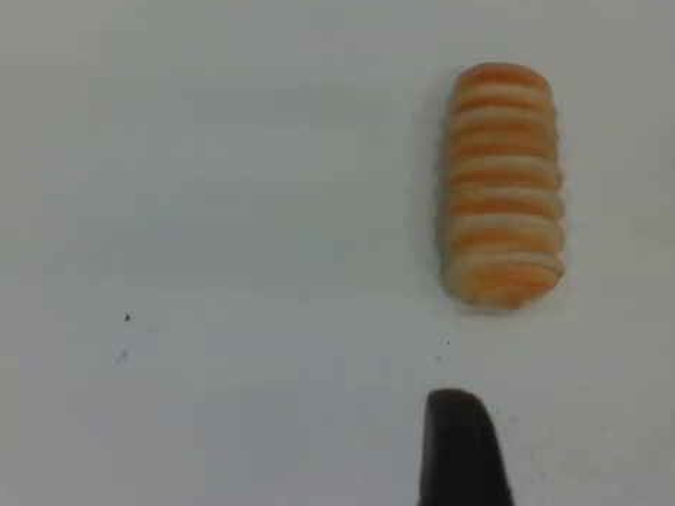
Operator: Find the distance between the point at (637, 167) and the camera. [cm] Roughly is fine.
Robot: 53 cm
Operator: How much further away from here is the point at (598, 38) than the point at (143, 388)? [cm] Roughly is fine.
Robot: 12 cm
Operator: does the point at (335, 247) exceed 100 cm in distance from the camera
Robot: no
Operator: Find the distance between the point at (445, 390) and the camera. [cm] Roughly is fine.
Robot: 46 cm
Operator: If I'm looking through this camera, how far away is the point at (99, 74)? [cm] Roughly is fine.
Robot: 52 cm
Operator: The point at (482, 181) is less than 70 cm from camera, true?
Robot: yes
